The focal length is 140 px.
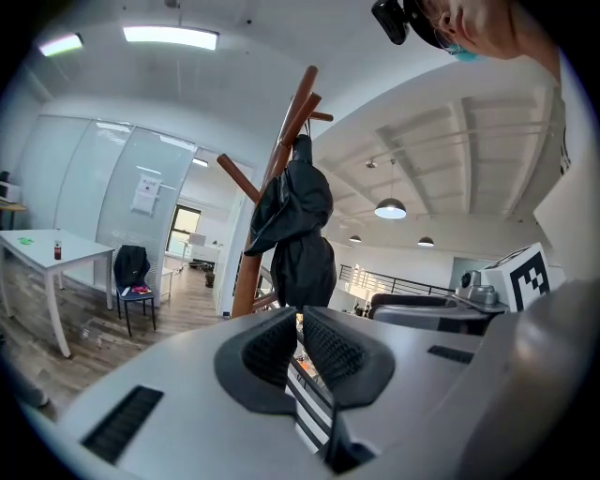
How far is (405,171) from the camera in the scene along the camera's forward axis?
2330mm

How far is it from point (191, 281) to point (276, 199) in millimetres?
3751

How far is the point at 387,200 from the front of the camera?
202.8 centimetres

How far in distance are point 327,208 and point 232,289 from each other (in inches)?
94.13

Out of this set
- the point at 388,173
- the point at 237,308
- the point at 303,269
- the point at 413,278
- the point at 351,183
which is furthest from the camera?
the point at 413,278

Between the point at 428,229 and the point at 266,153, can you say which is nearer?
the point at 266,153

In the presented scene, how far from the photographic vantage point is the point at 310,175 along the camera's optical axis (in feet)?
0.565

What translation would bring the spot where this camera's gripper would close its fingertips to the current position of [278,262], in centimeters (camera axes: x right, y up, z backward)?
(-3.3, 2.5, -5.1)

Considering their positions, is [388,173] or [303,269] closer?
[303,269]

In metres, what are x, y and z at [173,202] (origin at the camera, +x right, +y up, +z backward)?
(-1.759, 0.506, -1.551)

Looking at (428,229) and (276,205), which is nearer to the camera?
(276,205)

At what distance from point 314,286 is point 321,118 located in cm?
34.8

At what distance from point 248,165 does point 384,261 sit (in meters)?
5.406

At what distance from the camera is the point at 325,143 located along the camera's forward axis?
3.522ft

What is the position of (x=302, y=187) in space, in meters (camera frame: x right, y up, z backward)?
(0.002, 0.062, -0.168)

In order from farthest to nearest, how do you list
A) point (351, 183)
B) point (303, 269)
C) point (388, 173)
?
point (351, 183), point (388, 173), point (303, 269)

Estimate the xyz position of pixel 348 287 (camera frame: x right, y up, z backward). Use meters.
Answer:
(1.948, -2.003, -5.434)

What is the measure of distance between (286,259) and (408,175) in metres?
3.480

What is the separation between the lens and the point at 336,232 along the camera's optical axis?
17.100 ft

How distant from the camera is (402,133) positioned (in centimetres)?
164.5

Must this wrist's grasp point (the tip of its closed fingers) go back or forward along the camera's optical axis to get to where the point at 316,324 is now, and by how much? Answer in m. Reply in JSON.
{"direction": "back", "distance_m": 0.022}

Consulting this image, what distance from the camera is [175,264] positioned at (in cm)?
324.8

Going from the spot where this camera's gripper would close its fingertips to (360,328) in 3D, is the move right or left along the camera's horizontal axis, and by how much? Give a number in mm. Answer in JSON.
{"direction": "right", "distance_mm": 24}

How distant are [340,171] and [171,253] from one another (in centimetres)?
546.8

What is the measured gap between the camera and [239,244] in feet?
6.881

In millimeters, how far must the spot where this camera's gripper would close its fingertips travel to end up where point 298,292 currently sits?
41

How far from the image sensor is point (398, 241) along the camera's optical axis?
13.727 ft
